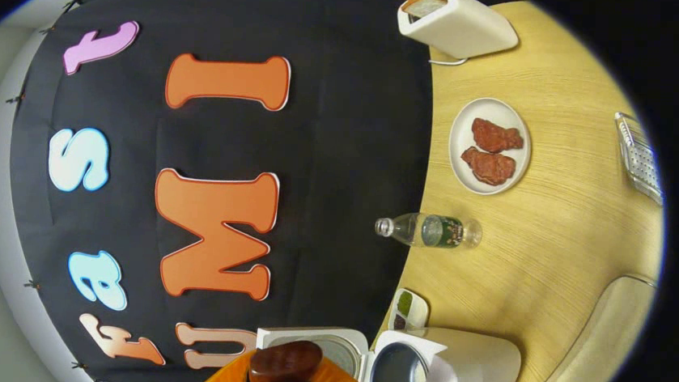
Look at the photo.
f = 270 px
- measured depth of pixel [130, 261]: 18.8 inches
- measured depth of pixel [292, 117]: 21.8 inches
- measured depth of pixel [203, 345]: 21.4 inches
- measured depth of pixel [179, 95]: 18.5 inches
- measured depth of pixel [222, 234]: 21.6 inches
